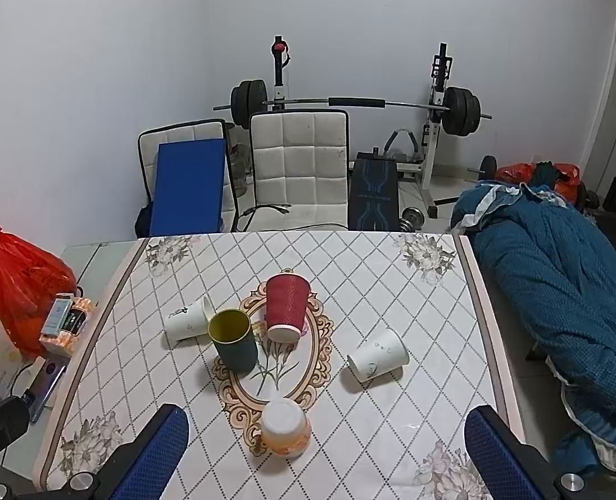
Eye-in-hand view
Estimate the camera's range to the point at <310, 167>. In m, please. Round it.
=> That's 1.42 m.
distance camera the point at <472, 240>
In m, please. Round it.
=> 1.69 m.
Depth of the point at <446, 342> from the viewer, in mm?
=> 603 mm, roughly.
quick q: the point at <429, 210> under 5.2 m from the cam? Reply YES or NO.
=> YES
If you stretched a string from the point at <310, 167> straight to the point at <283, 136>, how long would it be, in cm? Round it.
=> I get 17 cm.
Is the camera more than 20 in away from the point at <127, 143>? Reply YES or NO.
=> YES
